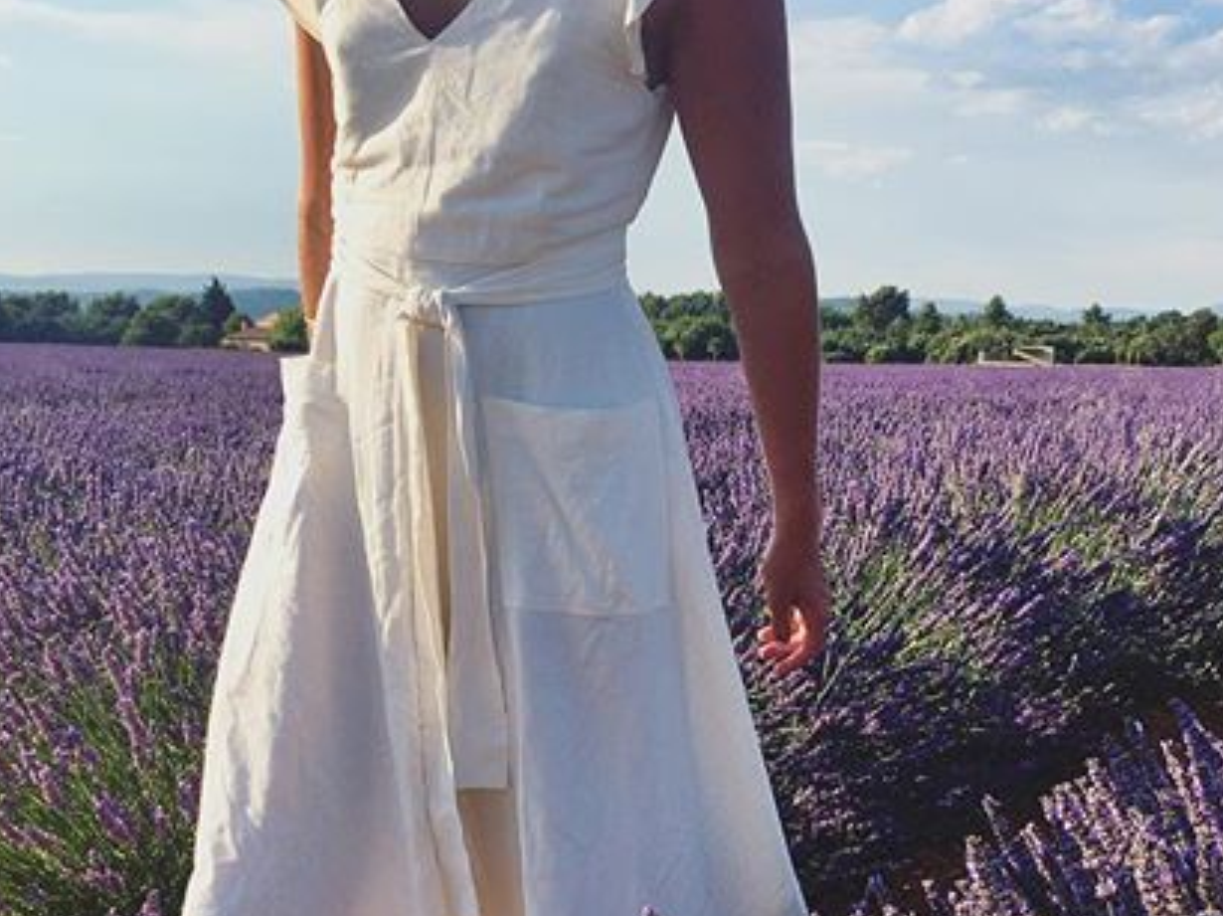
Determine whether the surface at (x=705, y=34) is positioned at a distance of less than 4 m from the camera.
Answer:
yes
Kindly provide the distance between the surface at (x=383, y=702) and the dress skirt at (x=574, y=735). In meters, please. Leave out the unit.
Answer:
0.16
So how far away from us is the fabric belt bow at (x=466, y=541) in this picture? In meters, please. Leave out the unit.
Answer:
1.81
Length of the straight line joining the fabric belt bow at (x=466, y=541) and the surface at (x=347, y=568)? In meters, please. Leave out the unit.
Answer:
0.11
